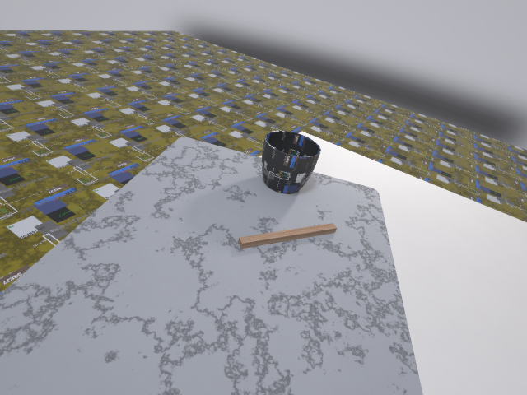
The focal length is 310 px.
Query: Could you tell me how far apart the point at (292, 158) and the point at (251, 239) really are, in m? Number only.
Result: 0.15
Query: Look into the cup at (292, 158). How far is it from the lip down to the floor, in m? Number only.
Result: 0.07
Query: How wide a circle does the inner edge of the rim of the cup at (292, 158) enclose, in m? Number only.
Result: 0.09
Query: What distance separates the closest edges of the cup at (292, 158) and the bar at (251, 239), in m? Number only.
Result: 0.09
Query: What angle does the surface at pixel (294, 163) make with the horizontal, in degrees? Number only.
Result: 88
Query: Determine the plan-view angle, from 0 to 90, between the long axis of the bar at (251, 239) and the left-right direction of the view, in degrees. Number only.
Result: 24
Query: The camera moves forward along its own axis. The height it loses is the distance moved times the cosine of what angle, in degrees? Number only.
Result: 56
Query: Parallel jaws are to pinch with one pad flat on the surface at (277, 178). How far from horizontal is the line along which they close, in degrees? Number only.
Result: 12
